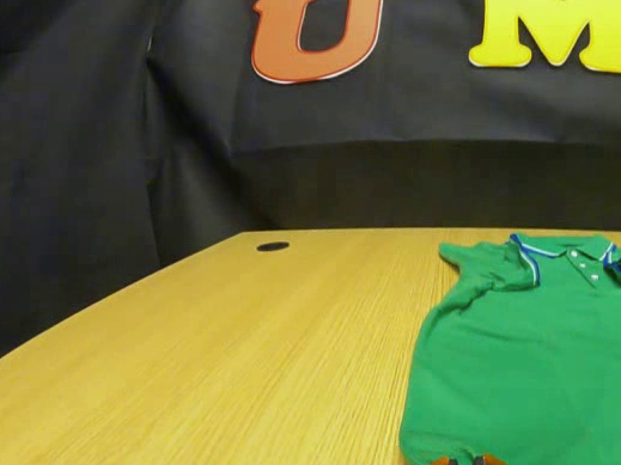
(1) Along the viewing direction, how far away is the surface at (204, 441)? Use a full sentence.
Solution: In this image, the depth of the surface at (204, 441) is roughly 20.3 centimeters.
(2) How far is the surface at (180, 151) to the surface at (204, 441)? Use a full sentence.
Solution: Going straight from the surface at (180, 151) to the surface at (204, 441) covers 74.0 centimeters.
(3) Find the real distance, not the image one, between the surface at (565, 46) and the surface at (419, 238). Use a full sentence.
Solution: In the real scene, the surface at (565, 46) and the surface at (419, 238) are separated by 49.4 centimeters, point to point.
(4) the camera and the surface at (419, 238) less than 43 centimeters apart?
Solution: no
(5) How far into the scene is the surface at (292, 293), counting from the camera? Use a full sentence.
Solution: Measured from the camera, the surface at (292, 293) is 45.0 centimeters away.
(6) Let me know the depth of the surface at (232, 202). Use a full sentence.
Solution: From where the picture was taken, the surface at (232, 202) is about 81.6 centimeters away.
